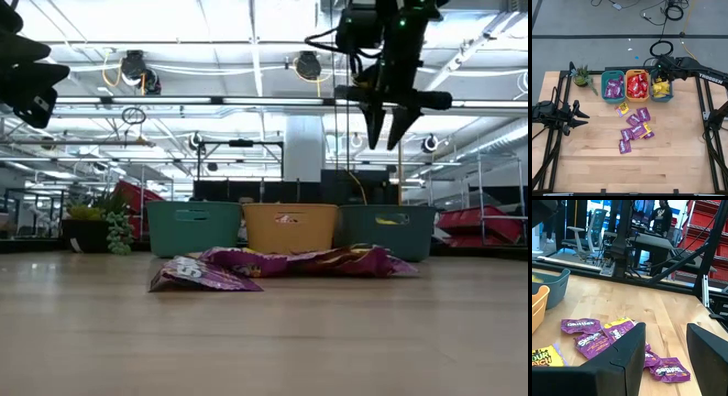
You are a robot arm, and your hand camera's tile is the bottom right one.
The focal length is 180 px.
| the yellow packet at (x=537, y=358) distance along gripper axis | 5.7 inches |
| claw alignment to the yellow packet at (x=537, y=358) | left 8.1 inches, then down 5.4 inches |
